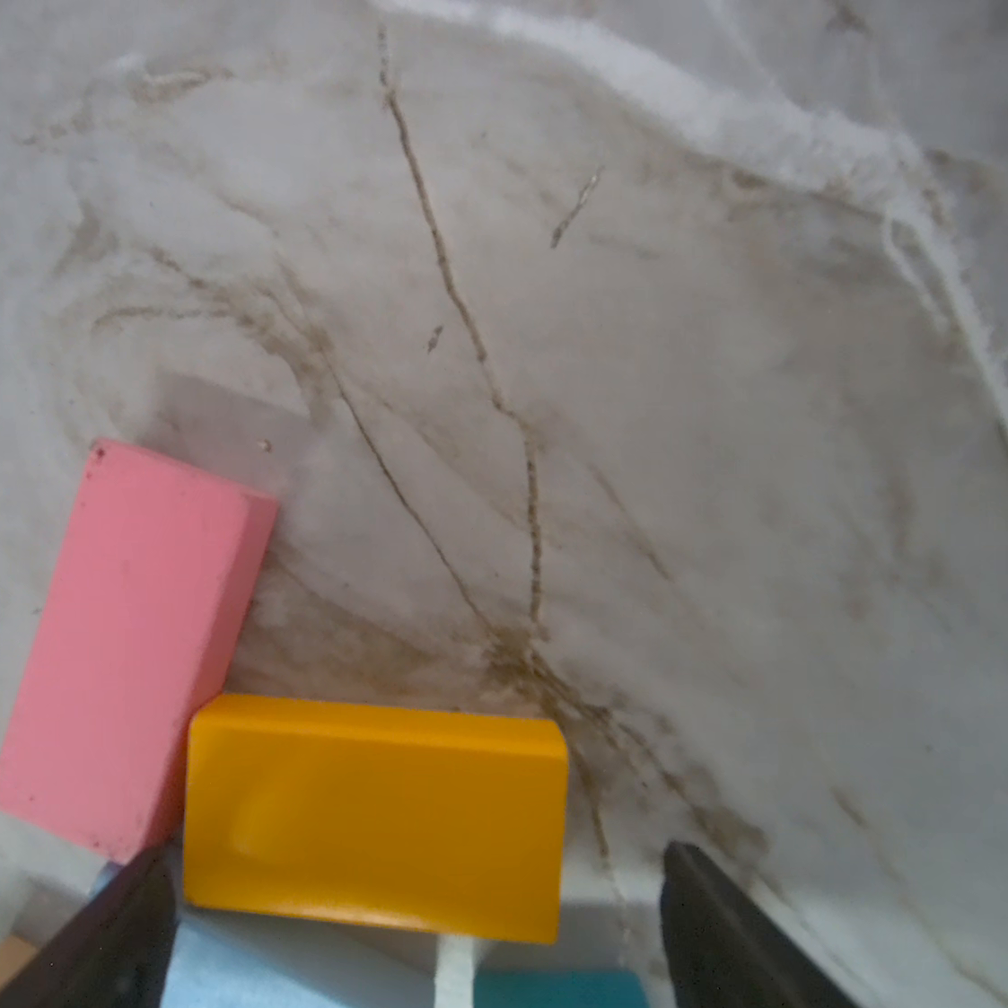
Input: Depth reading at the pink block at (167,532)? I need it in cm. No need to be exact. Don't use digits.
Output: Ten centimetres
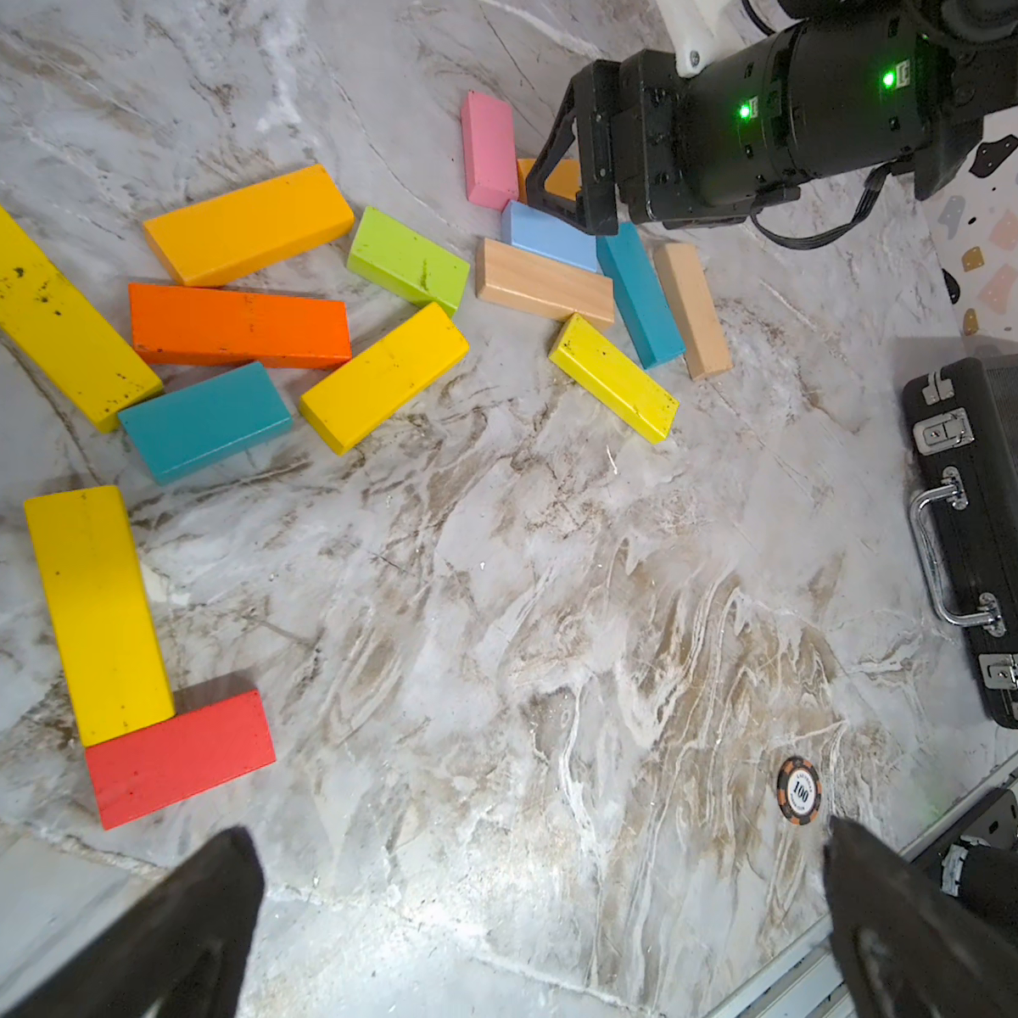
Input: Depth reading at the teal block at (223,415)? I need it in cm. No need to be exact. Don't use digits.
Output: Twenty-five centimetres
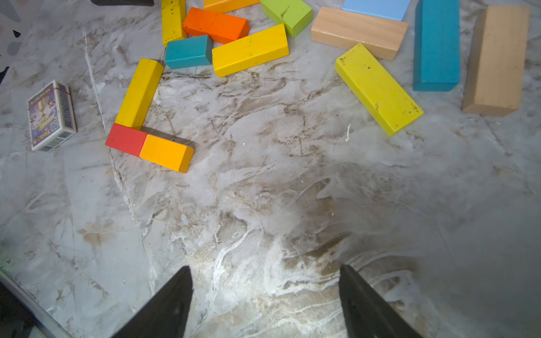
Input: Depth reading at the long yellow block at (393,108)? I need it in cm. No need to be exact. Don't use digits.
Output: Seventeen centimetres
